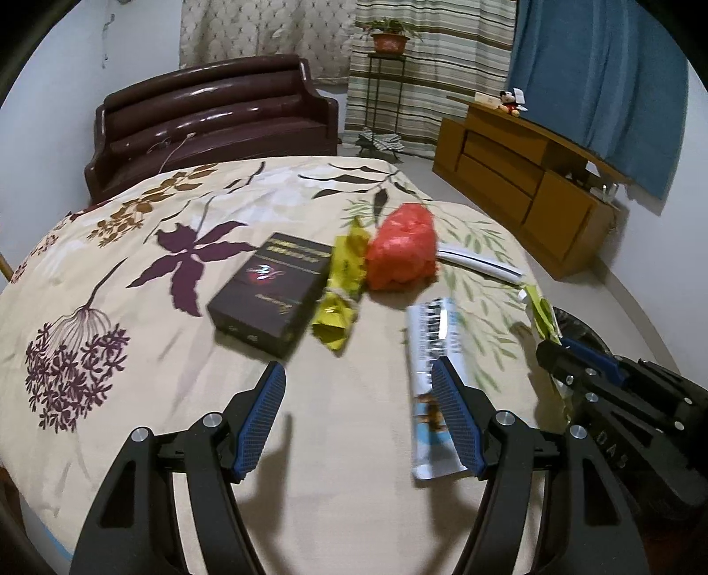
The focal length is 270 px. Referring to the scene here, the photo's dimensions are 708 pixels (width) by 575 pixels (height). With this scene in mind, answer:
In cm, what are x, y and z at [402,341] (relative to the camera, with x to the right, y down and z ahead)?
(2.8, 2.8, 17.2)

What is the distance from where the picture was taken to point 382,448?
0.405 feet

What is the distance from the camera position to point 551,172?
1016 mm

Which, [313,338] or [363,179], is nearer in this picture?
[313,338]

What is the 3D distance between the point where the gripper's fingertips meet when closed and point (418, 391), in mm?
34

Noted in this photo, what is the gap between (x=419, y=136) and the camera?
2063 millimetres

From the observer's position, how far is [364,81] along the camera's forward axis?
1.834m

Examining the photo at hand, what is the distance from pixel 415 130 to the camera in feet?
6.670

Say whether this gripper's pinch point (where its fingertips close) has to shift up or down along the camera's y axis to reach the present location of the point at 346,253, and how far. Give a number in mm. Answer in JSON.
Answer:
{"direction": "up", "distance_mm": 64}

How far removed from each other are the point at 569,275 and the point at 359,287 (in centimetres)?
161.3

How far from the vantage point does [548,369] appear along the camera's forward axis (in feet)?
0.430

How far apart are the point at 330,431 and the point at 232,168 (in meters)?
0.456

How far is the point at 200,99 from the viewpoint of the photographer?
1.445 metres

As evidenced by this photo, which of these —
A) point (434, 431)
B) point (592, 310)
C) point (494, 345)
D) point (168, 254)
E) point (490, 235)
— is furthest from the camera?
point (592, 310)

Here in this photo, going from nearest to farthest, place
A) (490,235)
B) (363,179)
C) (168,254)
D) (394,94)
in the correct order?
(168,254) < (490,235) < (363,179) < (394,94)

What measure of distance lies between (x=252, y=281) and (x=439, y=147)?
213.0cm

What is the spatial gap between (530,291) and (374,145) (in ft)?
7.223

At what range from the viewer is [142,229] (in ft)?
0.779

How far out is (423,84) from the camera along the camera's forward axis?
173.1 cm

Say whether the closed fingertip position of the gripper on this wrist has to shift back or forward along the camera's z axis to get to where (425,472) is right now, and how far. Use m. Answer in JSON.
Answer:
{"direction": "back", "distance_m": 0.022}

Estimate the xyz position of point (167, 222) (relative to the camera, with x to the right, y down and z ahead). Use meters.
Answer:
(-0.219, -0.086, 0.246)

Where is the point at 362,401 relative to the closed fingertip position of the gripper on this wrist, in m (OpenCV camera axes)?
(0.002, 0.022, 0.011)

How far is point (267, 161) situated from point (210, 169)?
113mm

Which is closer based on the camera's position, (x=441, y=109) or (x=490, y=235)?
(x=490, y=235)

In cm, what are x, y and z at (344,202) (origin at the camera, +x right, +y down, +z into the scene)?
(-1.5, -10.5, 28.7)

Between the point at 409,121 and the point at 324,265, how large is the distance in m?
2.384

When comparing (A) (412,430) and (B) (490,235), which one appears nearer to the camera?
(A) (412,430)
